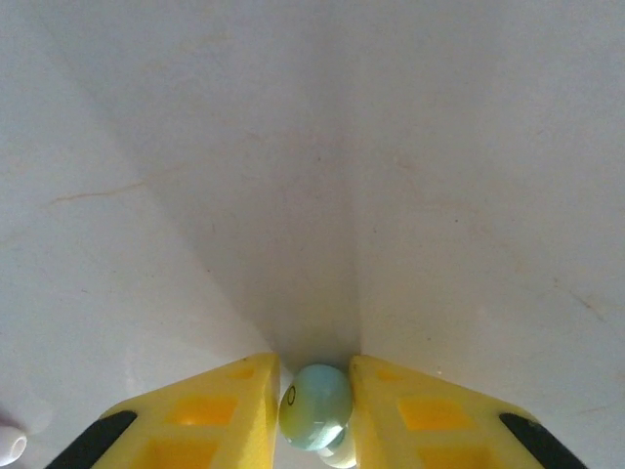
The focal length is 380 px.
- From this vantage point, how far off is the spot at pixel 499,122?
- Roughly 6.1 cm.
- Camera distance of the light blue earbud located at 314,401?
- Roughly 8.1 cm.
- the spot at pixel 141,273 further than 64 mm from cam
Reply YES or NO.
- YES.
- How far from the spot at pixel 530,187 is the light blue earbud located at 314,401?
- Roughly 5.9 cm.
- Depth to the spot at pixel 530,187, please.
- Roughly 6.5 cm.
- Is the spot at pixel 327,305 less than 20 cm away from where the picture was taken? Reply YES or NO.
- YES.
